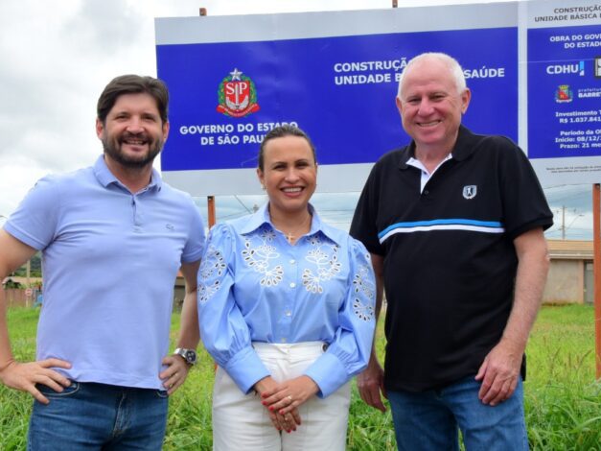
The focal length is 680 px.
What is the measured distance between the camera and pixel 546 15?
554 cm

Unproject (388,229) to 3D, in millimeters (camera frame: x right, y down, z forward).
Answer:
(390, 19, 3020)

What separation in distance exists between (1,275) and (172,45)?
11.1ft

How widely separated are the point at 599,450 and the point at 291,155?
276 cm

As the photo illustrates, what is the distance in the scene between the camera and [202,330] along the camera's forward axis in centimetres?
266

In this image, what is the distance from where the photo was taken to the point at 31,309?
73.8 feet

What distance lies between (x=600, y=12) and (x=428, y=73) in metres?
3.48

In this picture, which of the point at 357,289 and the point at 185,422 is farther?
the point at 185,422

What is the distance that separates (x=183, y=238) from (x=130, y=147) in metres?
0.44

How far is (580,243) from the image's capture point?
39.4m

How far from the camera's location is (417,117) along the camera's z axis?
9.50 ft

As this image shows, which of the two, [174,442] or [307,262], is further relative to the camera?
[174,442]

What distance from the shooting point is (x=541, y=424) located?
451 cm

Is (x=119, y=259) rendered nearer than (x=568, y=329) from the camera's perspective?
Yes

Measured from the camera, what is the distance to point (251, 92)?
18.3 feet

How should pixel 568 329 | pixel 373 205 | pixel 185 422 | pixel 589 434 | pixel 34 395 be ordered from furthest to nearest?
pixel 568 329, pixel 185 422, pixel 589 434, pixel 373 205, pixel 34 395

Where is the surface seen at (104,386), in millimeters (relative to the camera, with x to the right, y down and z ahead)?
(-743, 610, 2588)

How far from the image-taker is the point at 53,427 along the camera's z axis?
8.30 feet

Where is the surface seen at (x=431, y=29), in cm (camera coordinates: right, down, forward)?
(108, -161, 560)

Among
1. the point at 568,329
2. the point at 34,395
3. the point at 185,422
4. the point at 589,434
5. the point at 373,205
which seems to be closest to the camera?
the point at 34,395

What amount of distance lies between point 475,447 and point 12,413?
11.5 feet

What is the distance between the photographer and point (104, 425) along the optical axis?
2.59 metres

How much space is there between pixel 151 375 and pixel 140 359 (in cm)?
9
